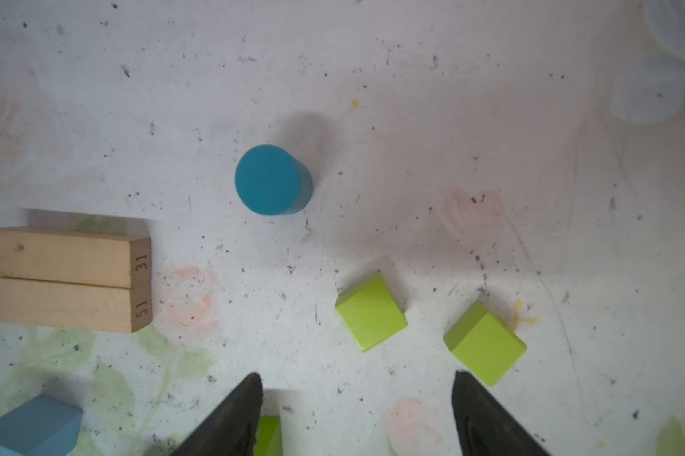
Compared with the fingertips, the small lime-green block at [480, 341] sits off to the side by 6.8 centimetres to the right.
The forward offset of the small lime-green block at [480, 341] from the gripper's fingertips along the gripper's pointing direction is 3.9 centimetres.
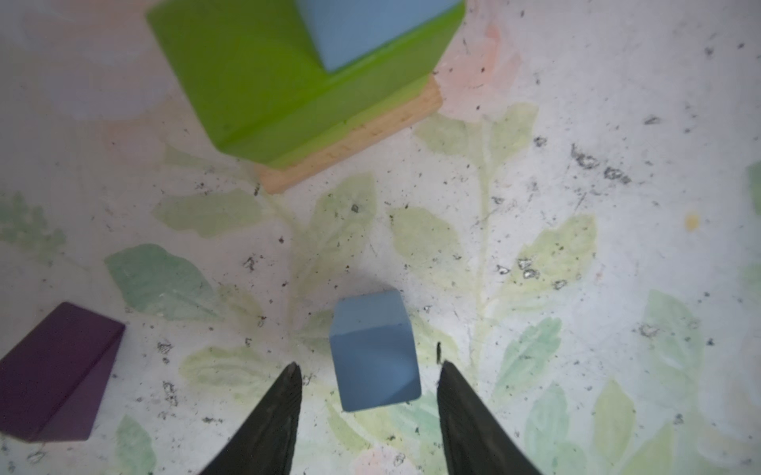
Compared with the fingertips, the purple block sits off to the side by 12.4 centimetres to the left.
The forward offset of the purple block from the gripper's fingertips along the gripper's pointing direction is 1.2 centimetres.
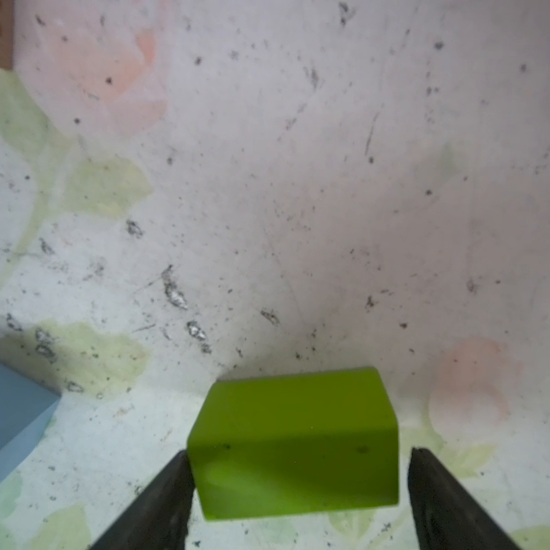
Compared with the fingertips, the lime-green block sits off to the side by 0.2 centimetres to the left.
